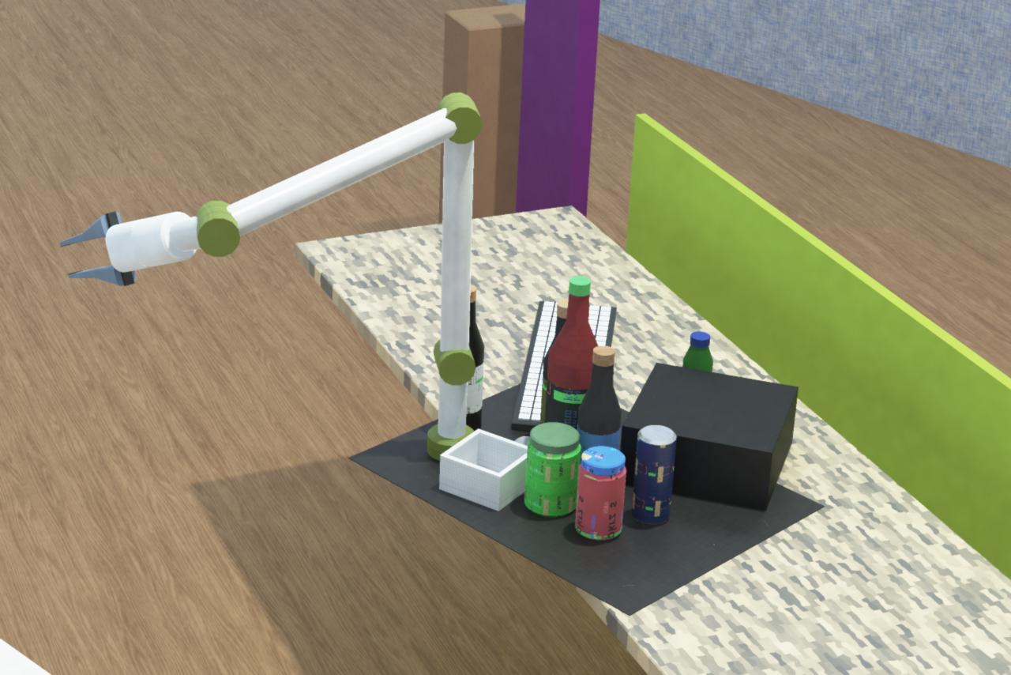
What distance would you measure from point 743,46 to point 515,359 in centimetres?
335.8

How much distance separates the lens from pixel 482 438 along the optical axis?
307.5cm

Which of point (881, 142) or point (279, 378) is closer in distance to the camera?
point (279, 378)

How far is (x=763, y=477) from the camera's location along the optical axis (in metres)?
2.997

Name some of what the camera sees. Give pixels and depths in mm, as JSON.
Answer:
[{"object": "can", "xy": [653, 475], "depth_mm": 2929}, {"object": "box", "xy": [716, 432], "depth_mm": 3020}]

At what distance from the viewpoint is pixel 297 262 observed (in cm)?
524.5

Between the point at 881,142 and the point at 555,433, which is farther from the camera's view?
the point at 881,142

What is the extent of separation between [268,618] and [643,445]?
46.28 inches

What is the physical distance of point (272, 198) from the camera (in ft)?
8.902

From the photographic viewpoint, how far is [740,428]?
119.51 inches

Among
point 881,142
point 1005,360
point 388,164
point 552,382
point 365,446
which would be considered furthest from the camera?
point 881,142

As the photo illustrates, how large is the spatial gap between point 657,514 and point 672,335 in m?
0.614

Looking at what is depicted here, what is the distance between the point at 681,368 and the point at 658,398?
0.107 meters

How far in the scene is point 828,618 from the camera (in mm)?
2781

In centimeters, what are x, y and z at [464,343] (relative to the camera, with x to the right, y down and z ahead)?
(-5.8, 0.8, 303.4)

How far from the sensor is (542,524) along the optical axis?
295.9cm

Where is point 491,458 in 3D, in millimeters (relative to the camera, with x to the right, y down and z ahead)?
(-20, 175, 3080)

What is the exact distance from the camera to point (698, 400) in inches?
122.28
